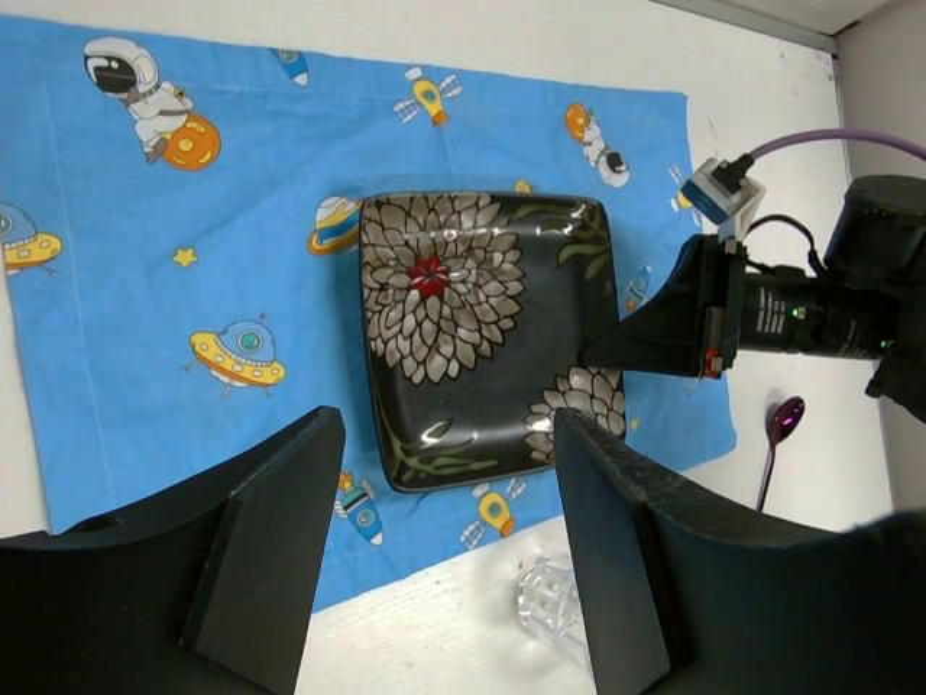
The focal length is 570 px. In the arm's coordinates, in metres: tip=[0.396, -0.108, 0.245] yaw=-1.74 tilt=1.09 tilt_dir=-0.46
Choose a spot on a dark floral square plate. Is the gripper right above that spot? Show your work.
Dark floral square plate: at (489, 285)
Spot straight below the gripper: (276, 423)
Error right in the image ≈ 0.140 m
Error up in the image ≈ 0.098 m
Image right, in the arm's axes = (cos(yaw), sin(yaw)) = (cos(-1.74), sin(-1.74)) = (-0.168, -0.986)
Image up, in the arm's axes = (-sin(yaw), cos(yaw)) = (0.986, -0.168)
Move = error right × image right + error up × image up = 0.140 × (-0.168, -0.986) + 0.098 × (0.986, -0.168) = (0.073, -0.155) m
Goal = tip + move = (0.396, -0.108) + (0.073, -0.155) = (0.469, -0.263) m
Length of the move = √(0.073² + (-0.155)²) = 0.171 m
Lined up (within 0.02 m)? 0.171 ≥ 0.02, so no
